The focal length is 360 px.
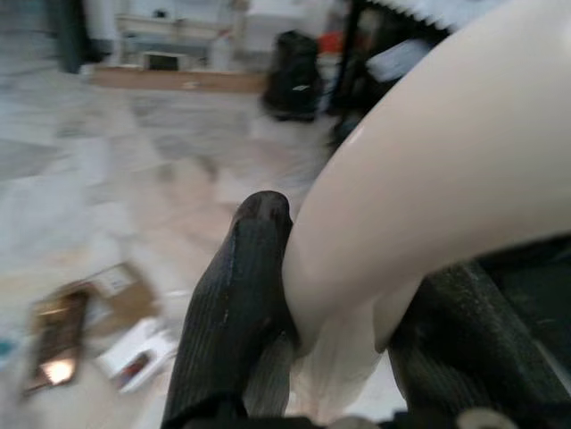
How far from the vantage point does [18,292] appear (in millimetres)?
924

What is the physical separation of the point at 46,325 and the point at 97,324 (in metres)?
0.10

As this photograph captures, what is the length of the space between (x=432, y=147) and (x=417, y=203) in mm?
12

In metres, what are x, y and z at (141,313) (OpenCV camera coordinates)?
(-0.357, 0.254, 0.892)

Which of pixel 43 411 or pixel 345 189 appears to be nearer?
pixel 345 189

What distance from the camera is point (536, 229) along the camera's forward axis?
0.227ft

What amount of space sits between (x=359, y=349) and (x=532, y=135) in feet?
0.19

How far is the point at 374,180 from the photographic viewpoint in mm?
82

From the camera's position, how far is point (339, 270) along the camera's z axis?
3.40 inches

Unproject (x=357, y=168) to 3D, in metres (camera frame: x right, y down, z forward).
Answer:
(0.017, -0.010, 0.086)

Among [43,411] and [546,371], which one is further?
[43,411]

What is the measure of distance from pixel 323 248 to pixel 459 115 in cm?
4.2

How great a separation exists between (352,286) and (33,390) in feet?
3.14

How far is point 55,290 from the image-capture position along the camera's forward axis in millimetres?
945

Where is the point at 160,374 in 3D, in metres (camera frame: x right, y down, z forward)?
(-0.288, 0.375, 0.826)

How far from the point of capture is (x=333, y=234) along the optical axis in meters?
0.09

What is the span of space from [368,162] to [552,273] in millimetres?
908

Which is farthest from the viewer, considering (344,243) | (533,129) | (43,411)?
(43,411)

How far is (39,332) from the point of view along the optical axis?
830 mm

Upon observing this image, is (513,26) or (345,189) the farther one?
(345,189)

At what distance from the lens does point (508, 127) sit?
6.4cm

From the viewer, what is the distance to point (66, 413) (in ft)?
2.47

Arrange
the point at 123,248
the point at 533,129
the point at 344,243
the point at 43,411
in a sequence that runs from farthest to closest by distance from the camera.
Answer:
the point at 123,248 → the point at 43,411 → the point at 344,243 → the point at 533,129
